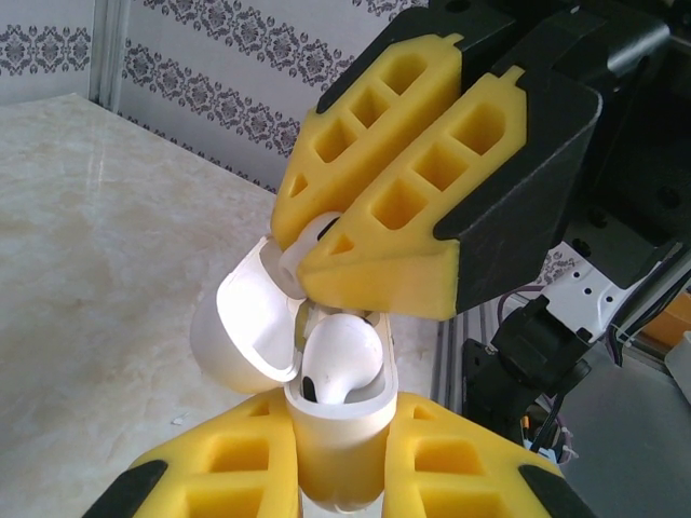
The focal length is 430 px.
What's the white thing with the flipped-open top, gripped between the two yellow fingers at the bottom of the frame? It's a charging case for wireless earbuds.
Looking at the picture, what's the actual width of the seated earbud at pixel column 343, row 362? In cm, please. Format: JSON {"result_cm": 1.5}
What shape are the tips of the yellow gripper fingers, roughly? Tapered wedges
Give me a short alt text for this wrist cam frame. Two robot grippers handling white earbuds and their charging case
